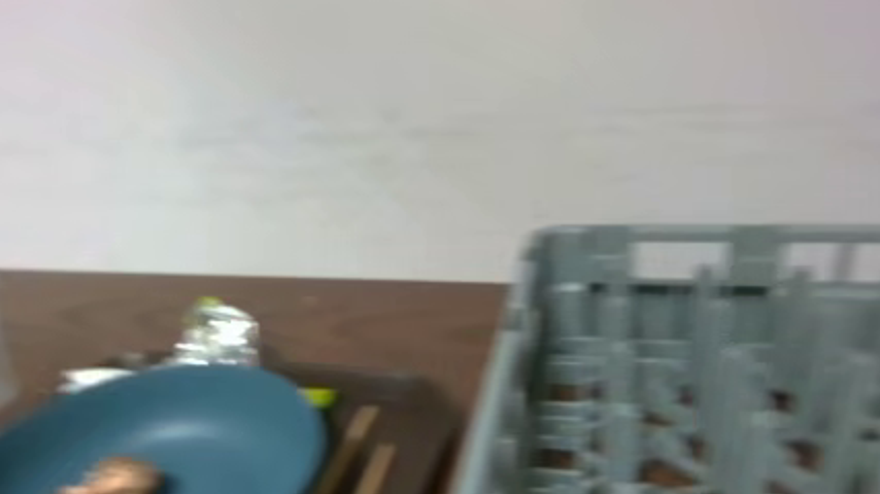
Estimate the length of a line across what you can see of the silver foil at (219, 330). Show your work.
Real size ≈ 5.8 cm
Edge pixels: (185, 330), (259, 332)
Size in pixels = sqrt((259 - 185)^2 + (332 - 330)^2) = 74 px
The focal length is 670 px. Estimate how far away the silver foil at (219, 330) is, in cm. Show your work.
Distance from the camera = focal length * real size / size in pixels = 670 * 5.8 / 74 = 52.5 cm
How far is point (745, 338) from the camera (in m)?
0.452
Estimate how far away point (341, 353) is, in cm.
53.9
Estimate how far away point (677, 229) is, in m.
0.453
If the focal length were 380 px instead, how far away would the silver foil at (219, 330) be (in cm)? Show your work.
Distance from the camera = focal length * real size / size in pixels = 380 * 5.8 / 74 = 29.8 cm
